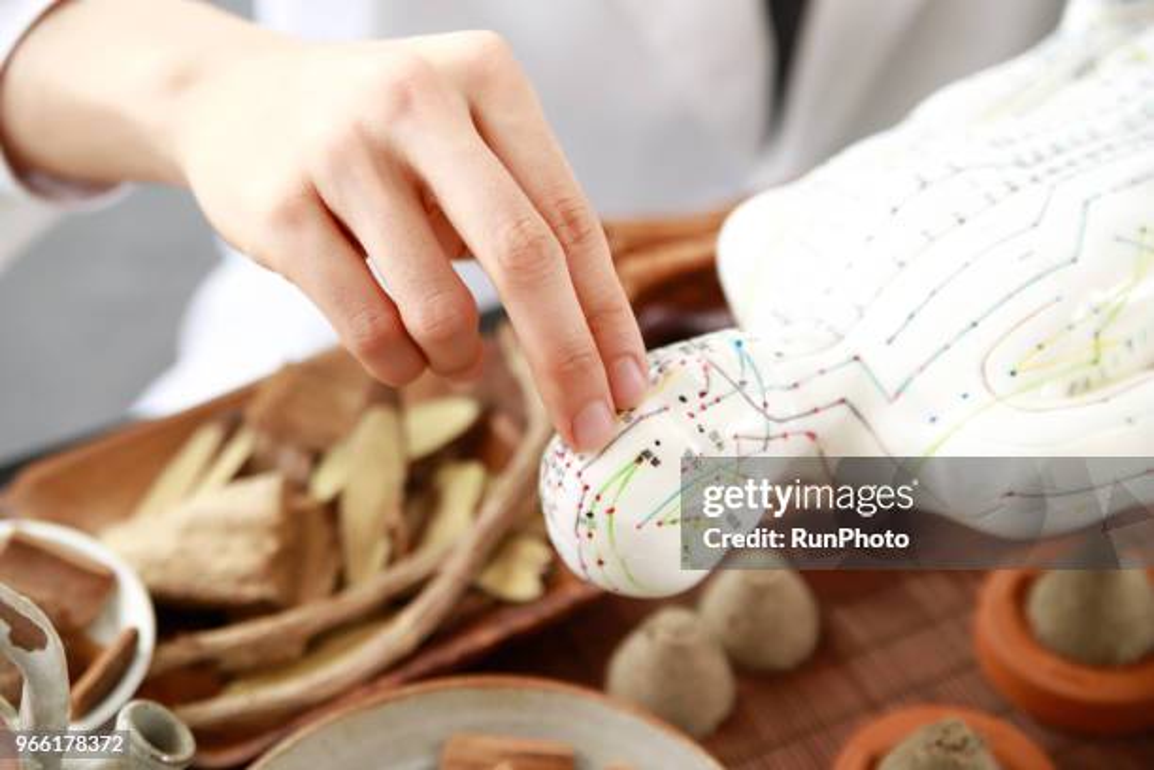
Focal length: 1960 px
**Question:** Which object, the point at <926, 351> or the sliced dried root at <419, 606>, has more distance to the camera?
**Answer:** The sliced dried root at <419, 606>

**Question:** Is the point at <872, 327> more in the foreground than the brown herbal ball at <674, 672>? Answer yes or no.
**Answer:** Yes

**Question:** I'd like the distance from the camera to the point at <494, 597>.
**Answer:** Around 56.7 cm

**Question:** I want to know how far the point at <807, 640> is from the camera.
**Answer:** Around 55.8 cm

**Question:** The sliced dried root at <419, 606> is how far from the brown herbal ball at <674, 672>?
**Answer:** Around 7.5 cm

